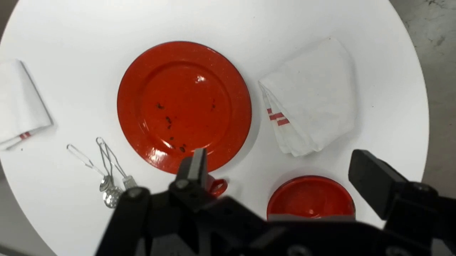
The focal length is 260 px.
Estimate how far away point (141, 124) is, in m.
0.533
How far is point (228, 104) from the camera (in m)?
0.506
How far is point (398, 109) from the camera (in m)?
0.485
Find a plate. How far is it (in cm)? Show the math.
Location: (188, 96)
Endpoints: (117, 111), (251, 103)
Apparent span = sqrt((251 - 117)^2 + (111 - 103)^2) = 134 px
True span: about 26.4 cm
Depth = focal length * true span / apparent span = 260 * 26.4 / 134 = 51.2 cm
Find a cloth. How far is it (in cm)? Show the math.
Location: (315, 96)
Endpoints: (272, 124), (353, 76)
Apparent span = sqrt((353 - 272)^2 + (124 - 76)^2) = 94 px
True span: about 16.9 cm
Depth = focal length * true span / apparent span = 260 * 16.9 / 94 = 46.7 cm
